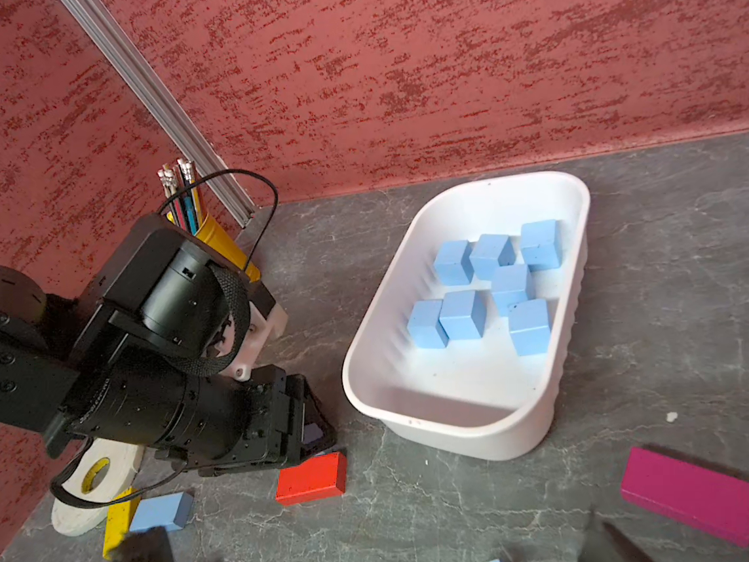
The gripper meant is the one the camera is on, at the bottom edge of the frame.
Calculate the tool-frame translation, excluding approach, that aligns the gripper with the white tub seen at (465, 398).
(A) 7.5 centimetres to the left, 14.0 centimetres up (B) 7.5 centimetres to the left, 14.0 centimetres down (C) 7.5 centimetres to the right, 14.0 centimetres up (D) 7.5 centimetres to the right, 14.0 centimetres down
(D) 7.5 centimetres to the right, 14.0 centimetres down
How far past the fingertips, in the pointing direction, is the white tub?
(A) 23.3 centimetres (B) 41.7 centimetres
(A) 23.3 centimetres
